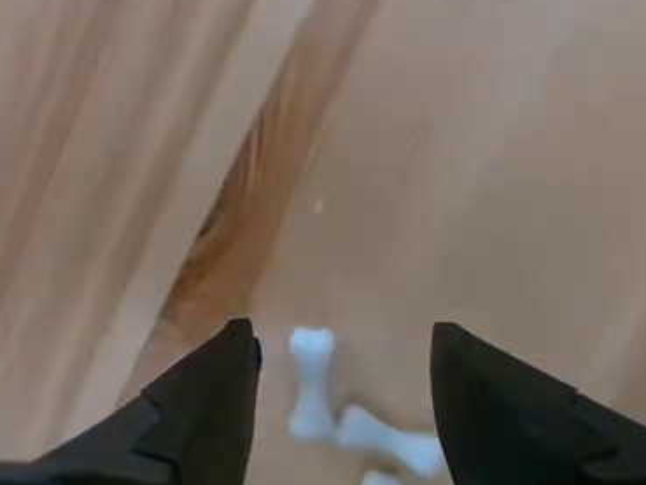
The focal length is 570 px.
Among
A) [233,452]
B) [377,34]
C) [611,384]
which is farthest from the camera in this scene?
[611,384]

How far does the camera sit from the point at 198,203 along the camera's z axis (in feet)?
0.351

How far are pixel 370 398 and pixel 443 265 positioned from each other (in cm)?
3.3

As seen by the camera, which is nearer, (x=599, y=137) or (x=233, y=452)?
(x=233, y=452)

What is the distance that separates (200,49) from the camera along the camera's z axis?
100 millimetres

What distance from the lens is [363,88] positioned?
10.5 centimetres

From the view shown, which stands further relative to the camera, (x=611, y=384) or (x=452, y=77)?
(x=611, y=384)

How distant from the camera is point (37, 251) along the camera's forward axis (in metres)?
0.106

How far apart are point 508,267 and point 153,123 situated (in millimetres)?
75

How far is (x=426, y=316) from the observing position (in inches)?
4.64

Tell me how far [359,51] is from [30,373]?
0.296ft

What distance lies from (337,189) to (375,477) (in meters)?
0.065

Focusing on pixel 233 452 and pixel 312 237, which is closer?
pixel 233 452

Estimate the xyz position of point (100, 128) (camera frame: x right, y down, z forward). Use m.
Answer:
(-0.040, -0.021, 0.101)

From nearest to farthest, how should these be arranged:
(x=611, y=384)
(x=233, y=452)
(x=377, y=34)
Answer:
(x=233, y=452) < (x=377, y=34) < (x=611, y=384)

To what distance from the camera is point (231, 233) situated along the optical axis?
10.9cm

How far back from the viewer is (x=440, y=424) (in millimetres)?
96

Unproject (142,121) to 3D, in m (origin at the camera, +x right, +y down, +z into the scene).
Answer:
(-0.033, -0.022, 0.102)

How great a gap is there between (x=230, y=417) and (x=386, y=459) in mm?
61

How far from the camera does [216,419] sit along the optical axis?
69mm

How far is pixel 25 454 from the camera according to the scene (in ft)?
0.381

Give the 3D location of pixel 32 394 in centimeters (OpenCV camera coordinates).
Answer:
(-6.0, 3.1, 11.3)

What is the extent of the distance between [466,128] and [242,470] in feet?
0.239
